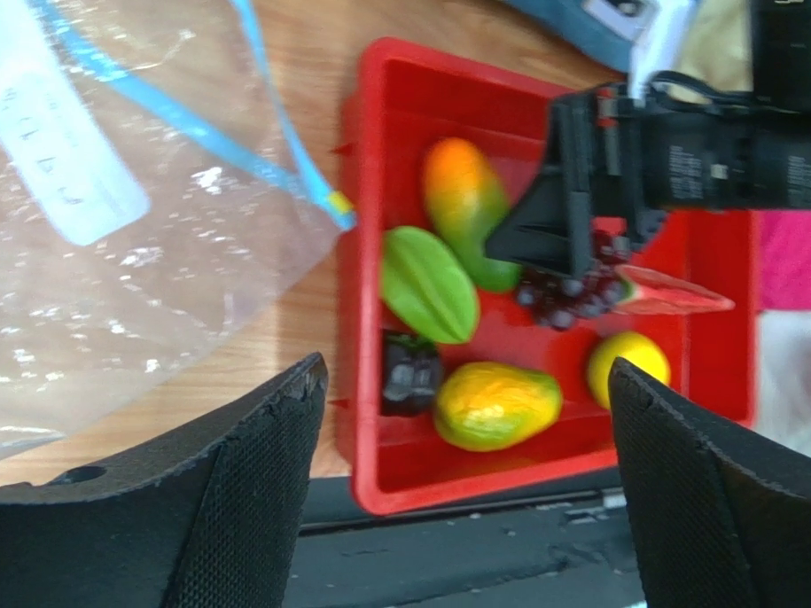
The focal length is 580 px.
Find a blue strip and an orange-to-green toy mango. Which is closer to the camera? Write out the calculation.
Blue strip: pixel (136, 90), depth ≈ 34.2 cm
Orange-to-green toy mango: pixel (463, 190), depth ≈ 41.2 cm
Depths: 34.2 < 41.2
Answer: blue strip
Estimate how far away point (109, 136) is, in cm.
33.5
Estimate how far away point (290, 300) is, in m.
0.395
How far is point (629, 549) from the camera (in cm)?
58.7
